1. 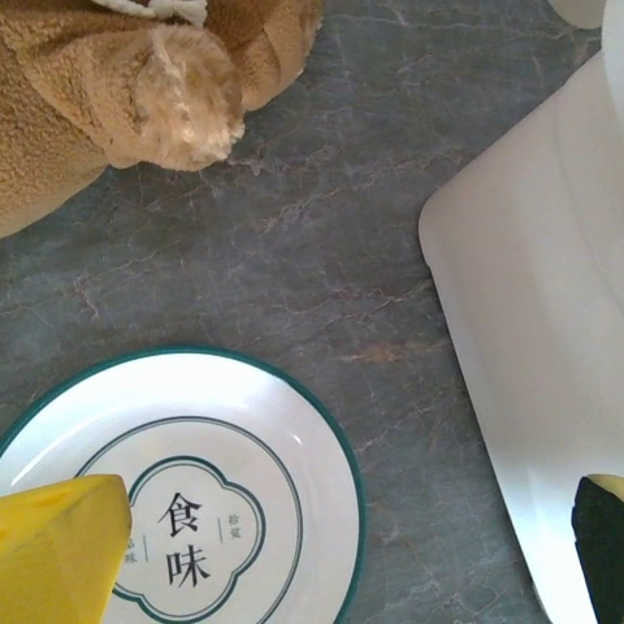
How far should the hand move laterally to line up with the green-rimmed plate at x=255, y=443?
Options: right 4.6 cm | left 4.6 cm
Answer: left 4.6 cm
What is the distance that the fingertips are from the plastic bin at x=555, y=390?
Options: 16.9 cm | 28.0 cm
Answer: 16.9 cm
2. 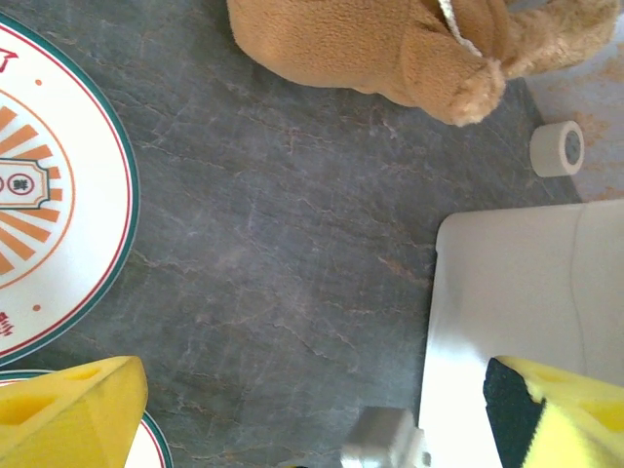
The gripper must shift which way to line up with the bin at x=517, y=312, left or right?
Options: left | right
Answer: right
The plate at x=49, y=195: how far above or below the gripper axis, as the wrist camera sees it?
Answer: up 0.1 cm
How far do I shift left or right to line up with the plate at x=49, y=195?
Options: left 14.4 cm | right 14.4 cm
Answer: left 14.4 cm
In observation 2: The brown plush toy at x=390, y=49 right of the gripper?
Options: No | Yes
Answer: Yes
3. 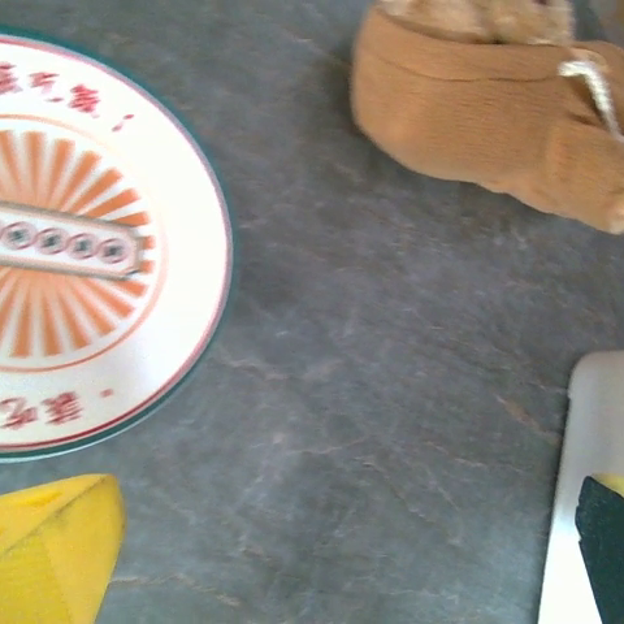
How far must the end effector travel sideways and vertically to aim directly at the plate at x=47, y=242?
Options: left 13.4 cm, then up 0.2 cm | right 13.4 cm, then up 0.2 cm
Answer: left 13.4 cm, then up 0.2 cm
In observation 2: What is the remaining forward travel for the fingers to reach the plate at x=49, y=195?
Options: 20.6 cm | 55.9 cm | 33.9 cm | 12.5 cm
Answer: 12.5 cm
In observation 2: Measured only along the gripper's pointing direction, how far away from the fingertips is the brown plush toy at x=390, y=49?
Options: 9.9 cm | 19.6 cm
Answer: 19.6 cm
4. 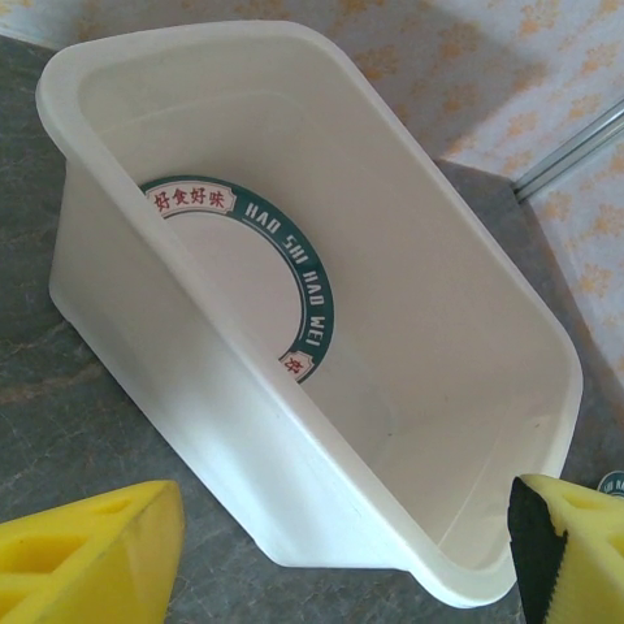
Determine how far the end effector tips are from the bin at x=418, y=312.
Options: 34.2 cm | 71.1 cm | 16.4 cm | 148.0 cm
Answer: 34.2 cm
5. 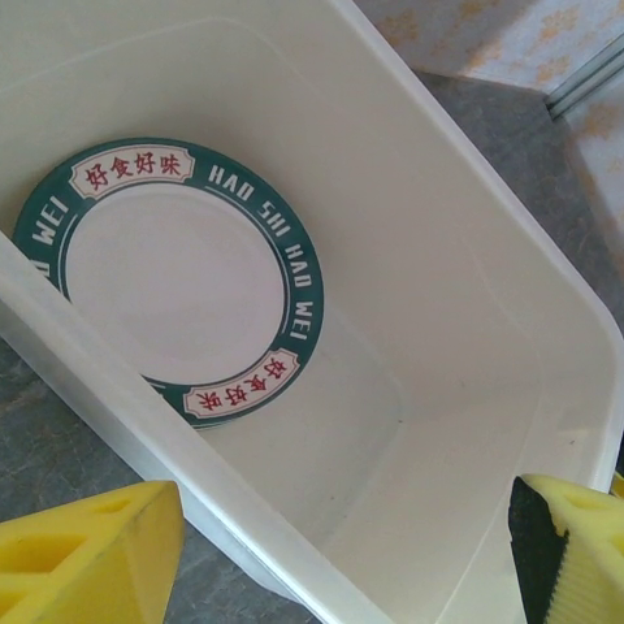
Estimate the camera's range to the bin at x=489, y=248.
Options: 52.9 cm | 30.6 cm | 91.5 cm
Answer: 30.6 cm
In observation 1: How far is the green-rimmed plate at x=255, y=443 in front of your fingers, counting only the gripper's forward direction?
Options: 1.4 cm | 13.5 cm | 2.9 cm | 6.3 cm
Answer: 13.5 cm
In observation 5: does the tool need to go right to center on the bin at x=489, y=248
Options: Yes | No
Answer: Yes
